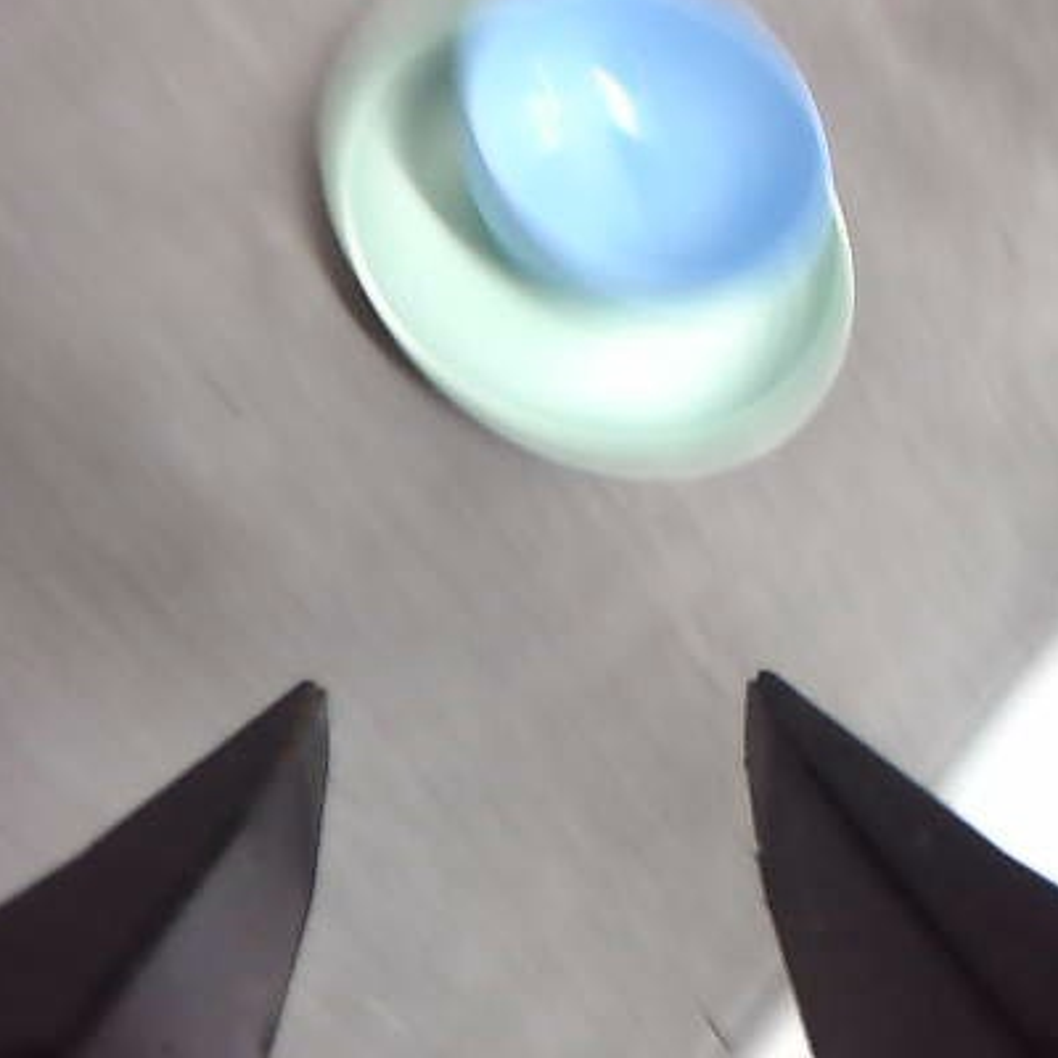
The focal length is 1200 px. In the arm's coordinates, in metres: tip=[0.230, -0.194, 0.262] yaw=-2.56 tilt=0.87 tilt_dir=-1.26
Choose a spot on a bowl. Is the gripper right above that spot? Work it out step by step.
Bowl: pixel (644, 125)
Spot straight below the gripper: (280, 921)
Error right in the image ≈ 0.108 m
Error up in the image ≈ 0.287 m
Image right, in the arm's axes = (cos(yaw), sin(yaw)) = (cos(-2.56), sin(-2.56)) = (-0.836, -0.549)
Image up, in the arm's axes = (-sin(yaw), cos(yaw)) = (0.549, -0.836)
Move = error right × image right + error up × image up = 0.108 × (-0.836, -0.549) + 0.287 × (0.549, -0.836) = (0.067, -0.299) m
Target = tip + move = (0.230, -0.194) + (0.067, -0.299) = (0.297, -0.493) m
Length of the move = √(0.067² + (-0.299)²) = 0.306 m
Lined up (within 0.02 m)? 0.306 ≥ 0.02, so no
